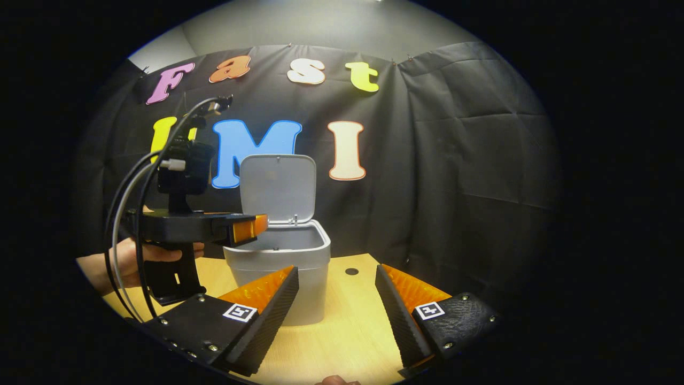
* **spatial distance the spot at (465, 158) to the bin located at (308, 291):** 0.781 metres
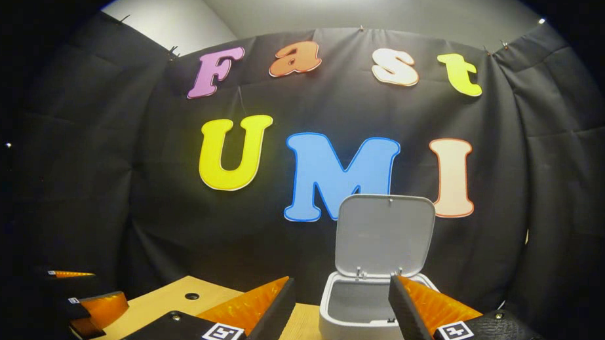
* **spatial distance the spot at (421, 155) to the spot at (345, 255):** 0.428 metres
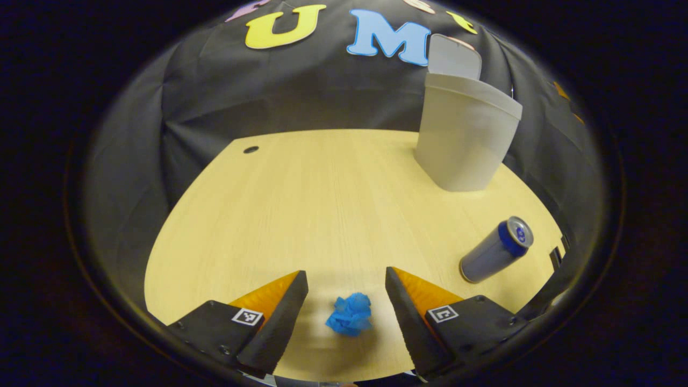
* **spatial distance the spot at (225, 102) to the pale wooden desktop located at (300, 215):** 0.712 metres
